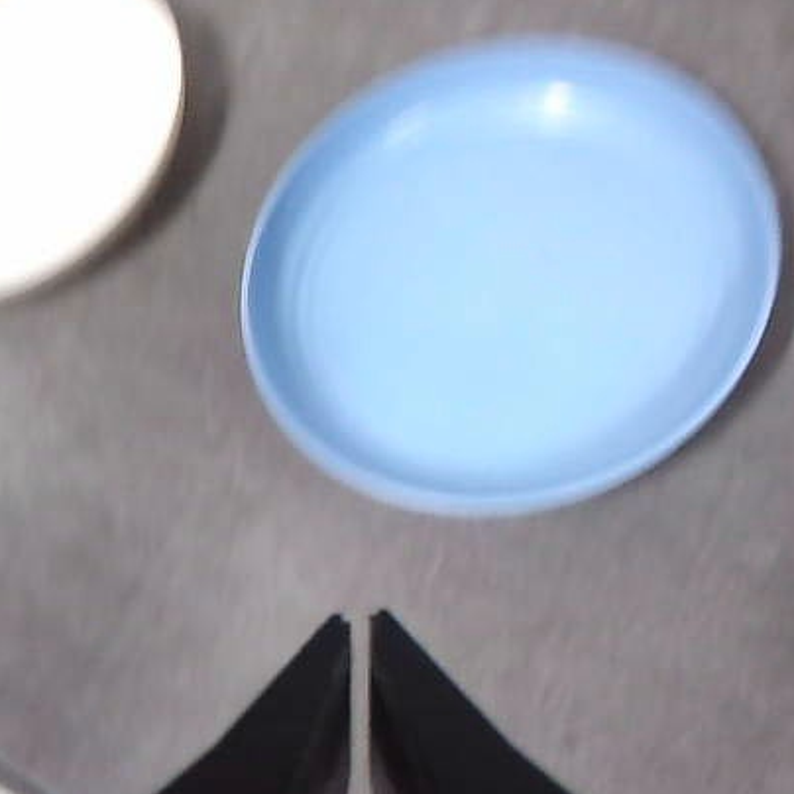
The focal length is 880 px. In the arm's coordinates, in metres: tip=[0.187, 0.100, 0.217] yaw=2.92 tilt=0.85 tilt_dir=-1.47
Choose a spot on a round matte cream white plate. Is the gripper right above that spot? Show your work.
Round matte cream white plate: at (10, 132)
Where the gripper would land: (555, 749)
Offset right in the image ≈ -0.245 m
Offset up in the image ≈ 0.299 m
Image right, in the arm's axes = (cos(yaw), sin(yaw)) = (cos(2.92), sin(2.92)) = (-0.976, 0.220)
Image up, in the arm's axes = (-sin(yaw), cos(yaw)) = (-0.220, -0.976)
Move = offset right × image right + offset up × image up = -0.245 × (-0.976, 0.220) + 0.299 × (-0.220, -0.976) = (0.173, -0.346) m
Target = tip + move = (0.187, 0.100) + (0.173, -0.346) = (0.360, -0.246) m
Distance to move = √(0.173² + (-0.346)²) = 0.387 m
Lined up (within 0.02 m)? 0.387 ≥ 0.02, so no
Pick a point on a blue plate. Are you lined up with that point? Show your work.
Blue plate: at (511, 264)
Where the gripper would land: (555, 749)
Offset right in the image ≈ 0.000 m
Offset up in the image ≈ 0.182 m
Image right, in the arm's axes = (cos(yaw), sin(yaw)) = (cos(2.92), sin(2.92)) = (-0.976, 0.220)
Image up, in the arm's axes = (-sin(yaw), cos(yaw)) = (-0.220, -0.976)
Move = offset right × image right + offset up × image up = 0.000 × (-0.976, 0.220) + 0.182 × (-0.220, -0.976) = (-0.040, -0.178) m
Target = tip + move = (0.187, 0.100) + (-0.040, -0.178) = (0.147, -0.078) m
Distance to move = √((-0.040)² + (-0.178)²) = 0.182 m
Lined up (within 0.02 m)? 0.182 ≥ 0.02, so no
